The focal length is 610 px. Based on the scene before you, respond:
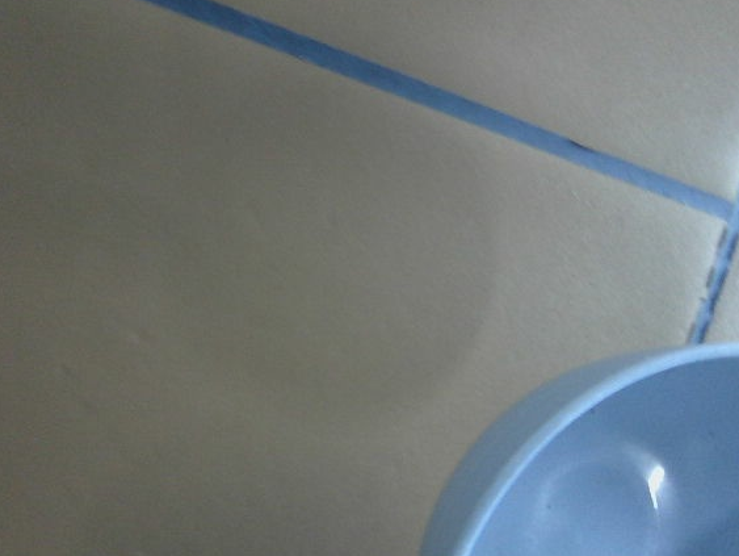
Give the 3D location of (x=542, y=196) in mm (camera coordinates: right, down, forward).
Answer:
(80, -38, 283)

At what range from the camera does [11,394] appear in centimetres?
23.5

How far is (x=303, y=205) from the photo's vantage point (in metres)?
0.257

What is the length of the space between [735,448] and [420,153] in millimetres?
162

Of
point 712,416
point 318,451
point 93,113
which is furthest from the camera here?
point 318,451

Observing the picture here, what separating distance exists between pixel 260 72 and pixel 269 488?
174 mm

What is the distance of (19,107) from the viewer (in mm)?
229

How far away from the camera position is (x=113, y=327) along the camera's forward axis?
0.242 metres

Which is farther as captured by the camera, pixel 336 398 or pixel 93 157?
pixel 336 398

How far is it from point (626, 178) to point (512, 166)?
0.060 m

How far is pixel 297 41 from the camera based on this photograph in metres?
0.251

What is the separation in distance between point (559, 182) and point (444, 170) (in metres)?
0.057

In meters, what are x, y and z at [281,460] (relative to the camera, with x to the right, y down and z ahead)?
(-0.038, 0.078, 0.262)

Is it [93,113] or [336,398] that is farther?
[336,398]

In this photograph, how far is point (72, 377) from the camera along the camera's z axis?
0.240 metres

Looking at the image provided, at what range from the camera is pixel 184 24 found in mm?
241

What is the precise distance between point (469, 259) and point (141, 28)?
16.5 cm

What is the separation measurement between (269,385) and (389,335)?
56 mm

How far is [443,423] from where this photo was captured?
278mm

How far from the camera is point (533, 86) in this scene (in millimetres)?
278

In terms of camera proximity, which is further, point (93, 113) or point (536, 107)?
point (536, 107)

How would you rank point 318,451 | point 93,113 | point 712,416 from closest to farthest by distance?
point 712,416 < point 93,113 < point 318,451

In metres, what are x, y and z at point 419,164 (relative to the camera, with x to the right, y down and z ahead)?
(0.022, -0.049, 0.268)
